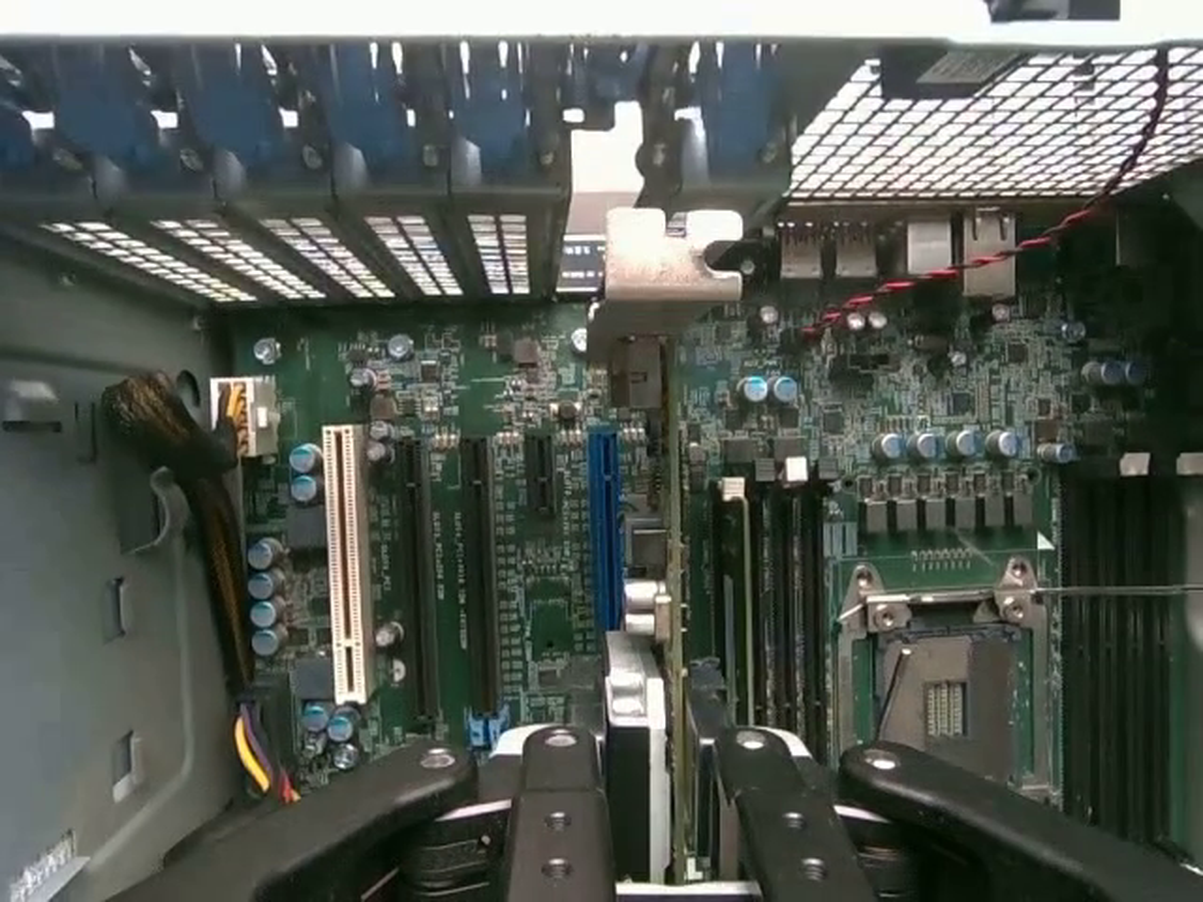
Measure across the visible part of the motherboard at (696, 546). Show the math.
Real size ≈ 27.4 cm
Opposite edges: (248, 559), (1060, 536)
Apparent size = √((1060 − 248)² + (559 − 536)²) = 812 px
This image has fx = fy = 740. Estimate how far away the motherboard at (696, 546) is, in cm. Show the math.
Distance from the camera = focal length × real size ÷ apparent size = 740 × 27.4 ÷ 812 = 25.0 cm
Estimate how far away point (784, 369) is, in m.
0.249
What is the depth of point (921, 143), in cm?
17.3
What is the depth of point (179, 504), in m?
0.194
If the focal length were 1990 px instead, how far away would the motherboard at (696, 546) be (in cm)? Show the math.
Distance from the camera = focal length × real size ÷ apparent size = 1990 × 27.4 ÷ 812 = 67.2 cm
